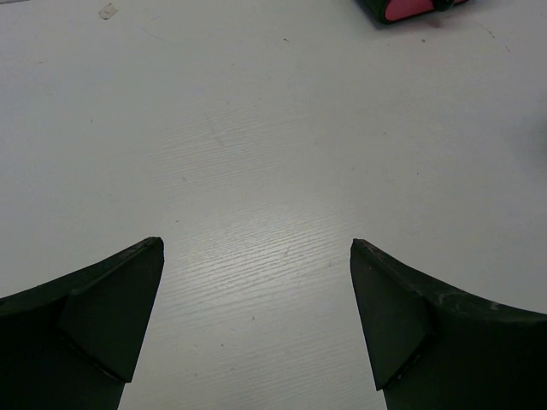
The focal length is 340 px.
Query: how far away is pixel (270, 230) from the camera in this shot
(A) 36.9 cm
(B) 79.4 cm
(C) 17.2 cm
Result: (A) 36.9 cm
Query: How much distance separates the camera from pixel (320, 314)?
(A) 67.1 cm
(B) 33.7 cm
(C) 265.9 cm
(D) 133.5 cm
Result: (B) 33.7 cm
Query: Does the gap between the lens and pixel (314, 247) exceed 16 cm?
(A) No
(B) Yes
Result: (B) Yes
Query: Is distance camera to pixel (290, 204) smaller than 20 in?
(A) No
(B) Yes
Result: (B) Yes
